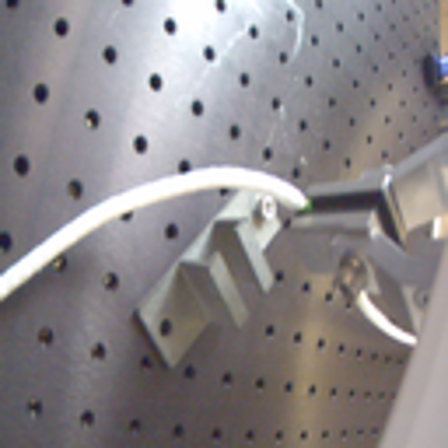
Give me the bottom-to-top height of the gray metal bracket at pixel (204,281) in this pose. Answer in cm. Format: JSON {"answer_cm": 2.8}
